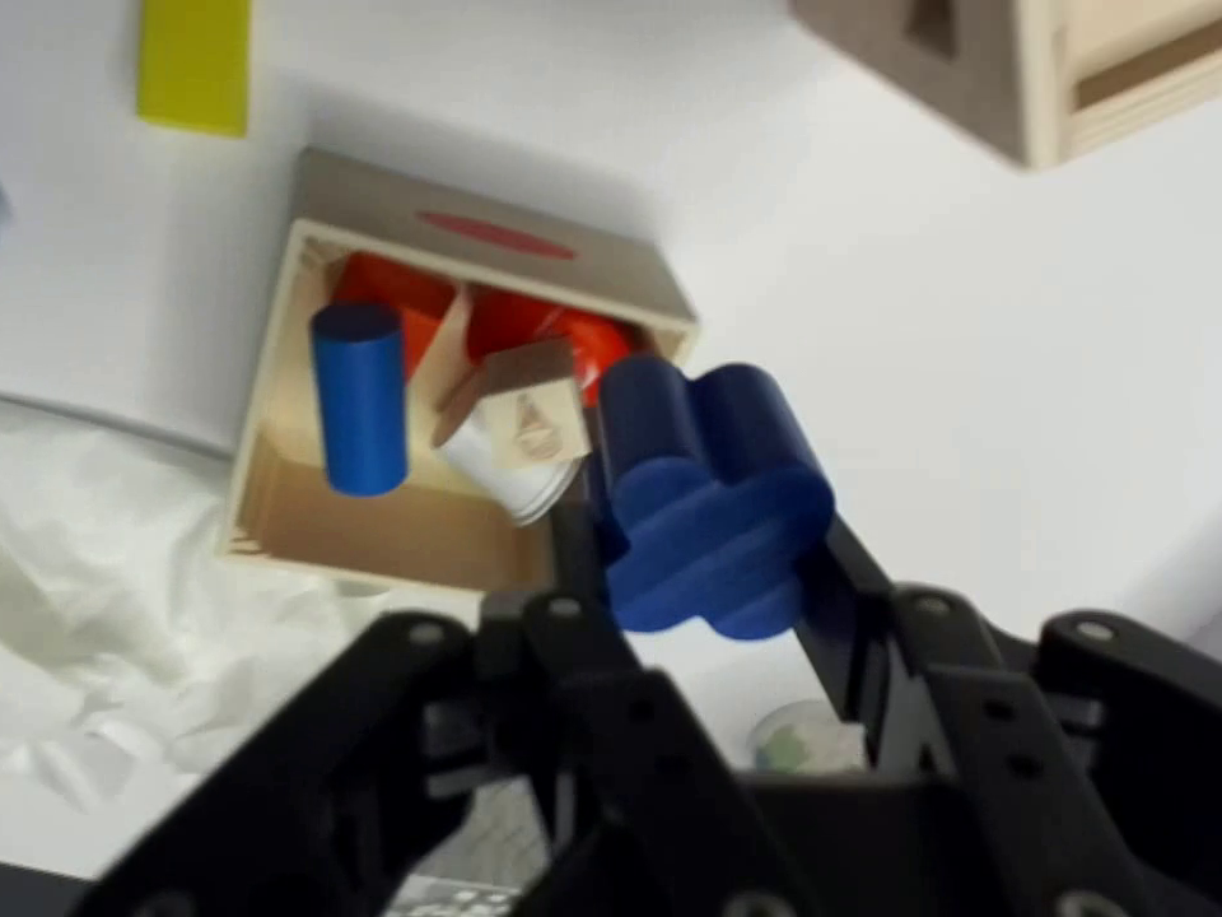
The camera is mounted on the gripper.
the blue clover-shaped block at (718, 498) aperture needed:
37mm.
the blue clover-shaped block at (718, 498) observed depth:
146mm.
